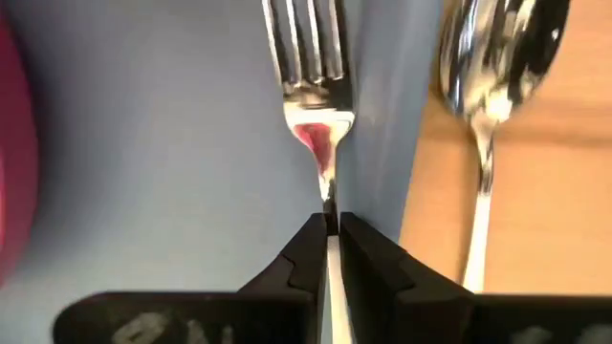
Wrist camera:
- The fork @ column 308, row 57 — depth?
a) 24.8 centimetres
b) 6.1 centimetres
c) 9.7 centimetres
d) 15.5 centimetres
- c)
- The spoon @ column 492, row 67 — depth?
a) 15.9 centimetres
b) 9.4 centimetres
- b)
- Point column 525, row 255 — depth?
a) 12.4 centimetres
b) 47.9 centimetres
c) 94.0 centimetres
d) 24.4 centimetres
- a)
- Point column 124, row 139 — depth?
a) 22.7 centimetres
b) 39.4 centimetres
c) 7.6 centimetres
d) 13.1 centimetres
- d)
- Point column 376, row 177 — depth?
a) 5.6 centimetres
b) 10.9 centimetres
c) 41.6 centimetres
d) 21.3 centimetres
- b)
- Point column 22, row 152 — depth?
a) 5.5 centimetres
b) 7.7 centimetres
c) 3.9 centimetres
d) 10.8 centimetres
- d)
